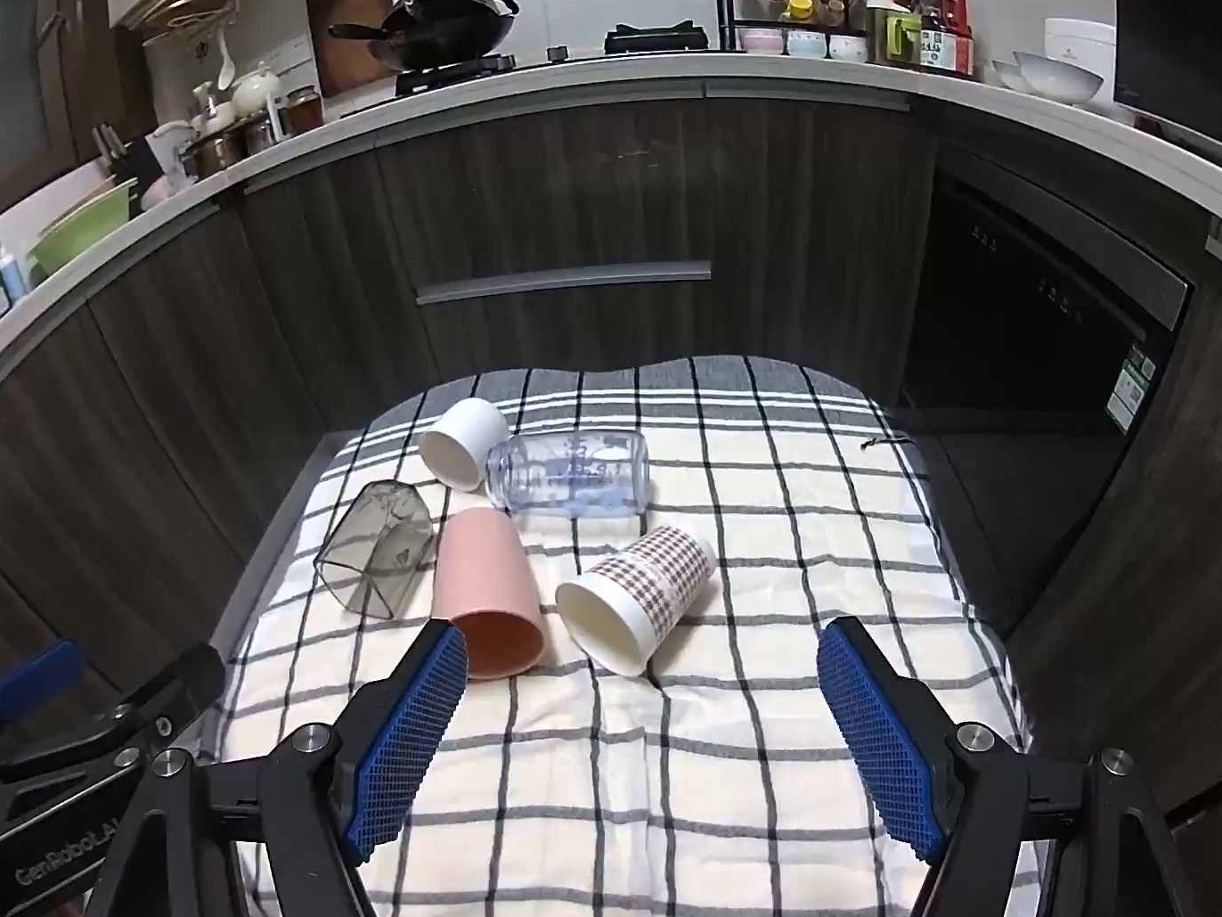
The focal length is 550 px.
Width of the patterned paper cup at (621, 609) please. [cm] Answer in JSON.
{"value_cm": 5.9}
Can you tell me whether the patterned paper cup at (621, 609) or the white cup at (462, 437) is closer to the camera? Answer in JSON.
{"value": "patterned paper cup"}
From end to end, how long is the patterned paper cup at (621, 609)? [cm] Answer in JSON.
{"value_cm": 10.4}
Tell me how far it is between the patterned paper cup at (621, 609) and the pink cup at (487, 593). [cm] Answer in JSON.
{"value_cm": 8.2}
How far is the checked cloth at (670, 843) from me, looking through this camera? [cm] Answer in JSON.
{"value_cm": 25.8}
